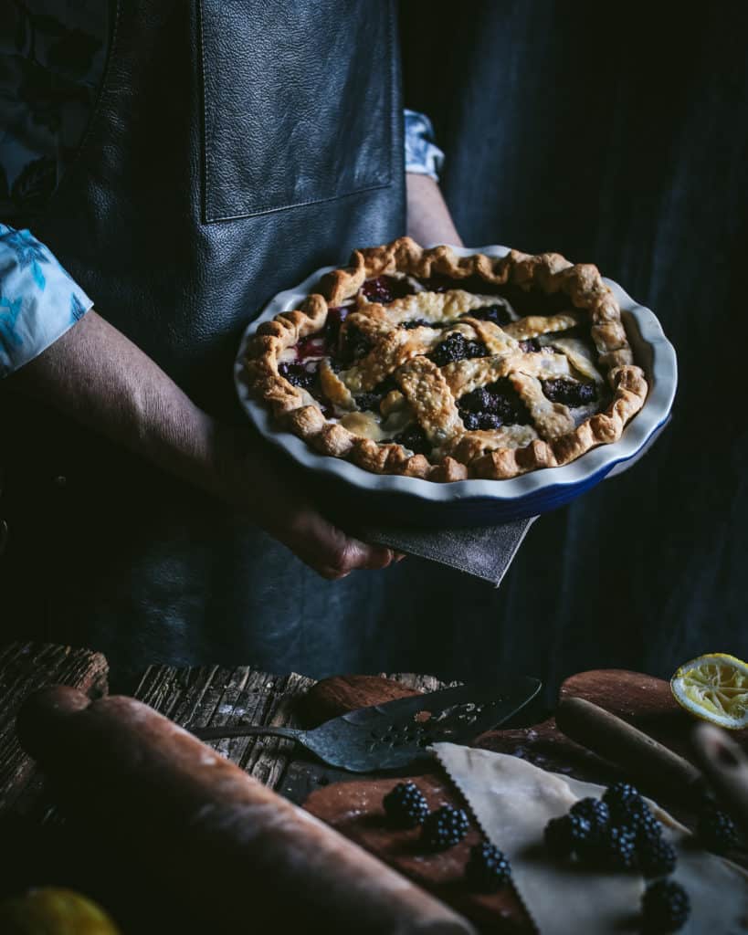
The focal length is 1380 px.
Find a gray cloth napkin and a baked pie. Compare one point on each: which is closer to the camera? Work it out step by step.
Gray cloth napkin: pixel (459, 546), depth ≈ 83.9 cm
Baked pie: pixel (450, 363), depth ≈ 92.4 cm
Compare the depths: 83.9 < 92.4
Closer to the camera: gray cloth napkin
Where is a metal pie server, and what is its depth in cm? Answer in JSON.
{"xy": [400, 726], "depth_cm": 79.5}
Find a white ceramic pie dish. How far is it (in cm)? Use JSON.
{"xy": [480, 492], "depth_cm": 81.3}
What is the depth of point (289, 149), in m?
0.939
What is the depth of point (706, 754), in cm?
70.5
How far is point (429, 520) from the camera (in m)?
0.842
